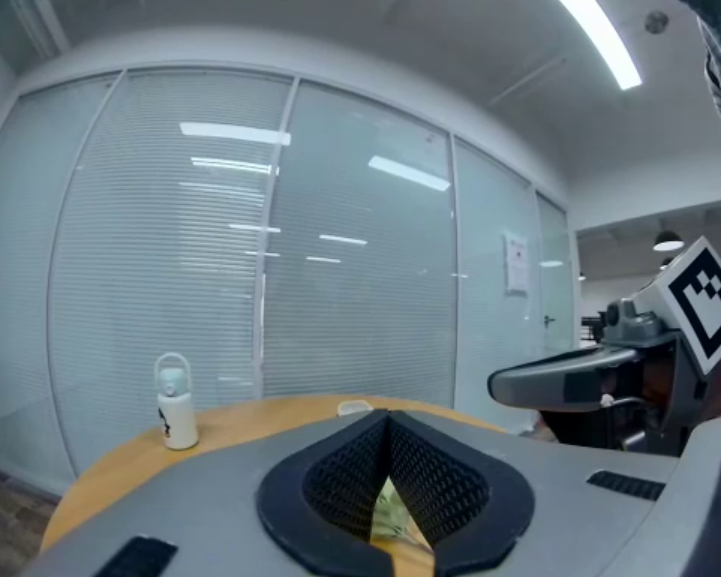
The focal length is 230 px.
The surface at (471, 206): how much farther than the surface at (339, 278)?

35.7 cm.

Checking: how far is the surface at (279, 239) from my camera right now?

94.3 cm.

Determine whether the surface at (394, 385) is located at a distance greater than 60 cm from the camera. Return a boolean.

True

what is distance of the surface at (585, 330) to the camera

220.0 cm.

